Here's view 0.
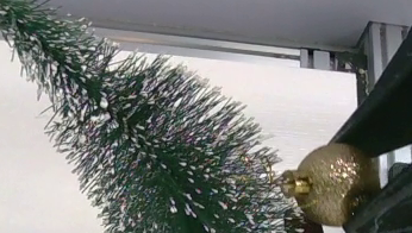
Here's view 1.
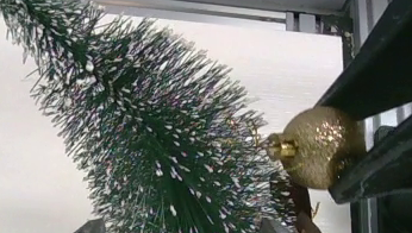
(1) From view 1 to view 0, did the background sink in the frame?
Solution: yes
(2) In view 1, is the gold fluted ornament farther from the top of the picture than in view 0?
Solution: no
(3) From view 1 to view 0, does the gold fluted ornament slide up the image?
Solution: no
